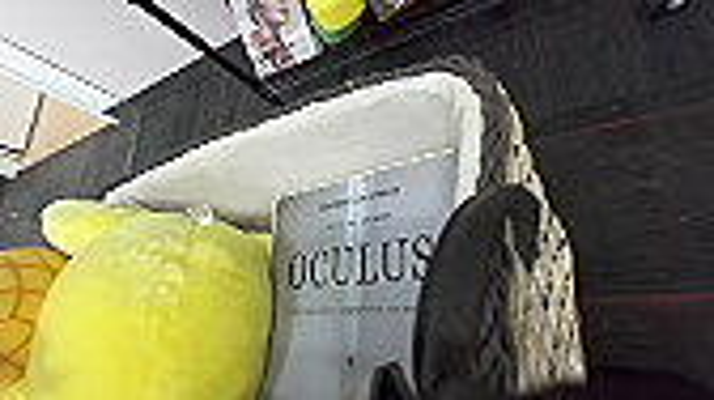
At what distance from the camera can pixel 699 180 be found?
0.616 meters

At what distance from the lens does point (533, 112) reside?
79.2 centimetres

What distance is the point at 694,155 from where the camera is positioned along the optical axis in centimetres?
62.8

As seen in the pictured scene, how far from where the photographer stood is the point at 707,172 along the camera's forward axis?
61.4 cm
